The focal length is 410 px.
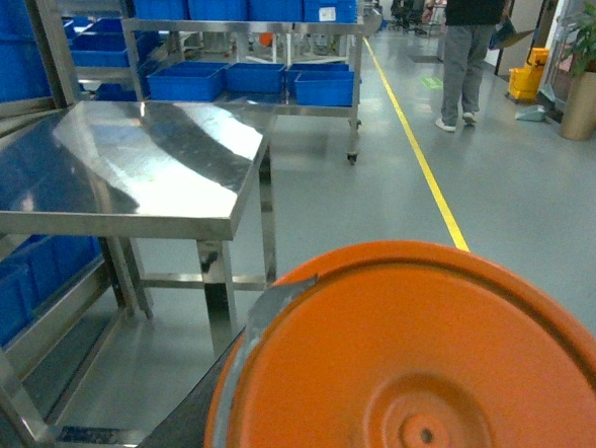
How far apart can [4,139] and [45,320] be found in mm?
500

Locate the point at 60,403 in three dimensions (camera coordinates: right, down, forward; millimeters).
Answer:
(-651, 493, 1121)

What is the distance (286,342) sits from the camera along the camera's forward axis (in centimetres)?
12.4

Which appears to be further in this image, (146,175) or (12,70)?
(12,70)

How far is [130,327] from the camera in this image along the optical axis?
58.07 inches

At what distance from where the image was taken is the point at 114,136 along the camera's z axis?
88.8cm

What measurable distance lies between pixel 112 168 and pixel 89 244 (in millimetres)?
770

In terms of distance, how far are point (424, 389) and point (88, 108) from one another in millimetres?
1177

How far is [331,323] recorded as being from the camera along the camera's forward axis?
12.7 cm

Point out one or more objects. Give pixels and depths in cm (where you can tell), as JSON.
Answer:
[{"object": "orange cap", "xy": [423, 360], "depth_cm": 12.0}, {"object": "person", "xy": [469, 35]}]

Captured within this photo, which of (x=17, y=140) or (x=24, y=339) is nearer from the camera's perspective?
(x=17, y=140)

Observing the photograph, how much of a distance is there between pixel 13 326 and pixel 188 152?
662 millimetres

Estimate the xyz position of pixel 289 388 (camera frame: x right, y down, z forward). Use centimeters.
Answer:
(-0.2, 4.7, 11.4)

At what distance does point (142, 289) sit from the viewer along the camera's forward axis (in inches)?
55.84

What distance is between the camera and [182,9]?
8.276 feet

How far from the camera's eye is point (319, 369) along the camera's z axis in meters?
0.120

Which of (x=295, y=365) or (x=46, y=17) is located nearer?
(x=295, y=365)

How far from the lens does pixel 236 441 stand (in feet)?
0.347
